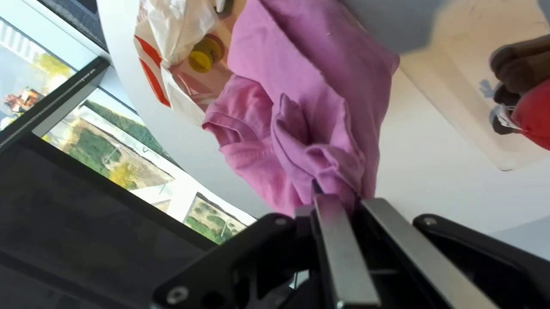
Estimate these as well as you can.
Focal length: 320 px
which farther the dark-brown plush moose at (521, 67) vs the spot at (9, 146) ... The spot at (9, 146).
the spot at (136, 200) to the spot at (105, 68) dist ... 0.64 metres.
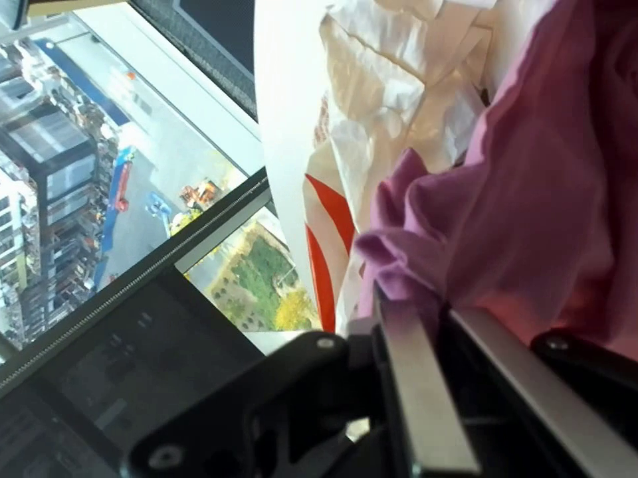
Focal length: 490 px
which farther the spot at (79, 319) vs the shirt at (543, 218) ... The spot at (79, 319).
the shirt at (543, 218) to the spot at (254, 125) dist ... 1.39 metres.
